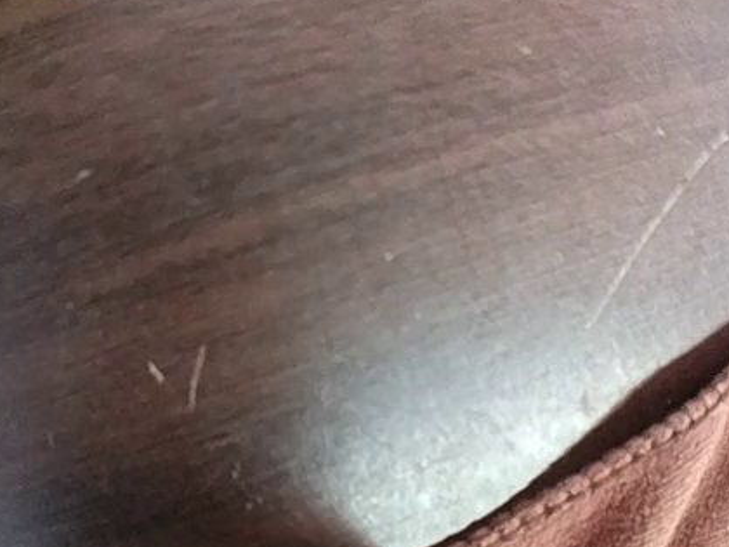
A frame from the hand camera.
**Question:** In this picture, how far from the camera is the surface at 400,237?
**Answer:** 86 mm

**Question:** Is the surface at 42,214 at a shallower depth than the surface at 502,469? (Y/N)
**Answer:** Y

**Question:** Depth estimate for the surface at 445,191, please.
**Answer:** 87 mm

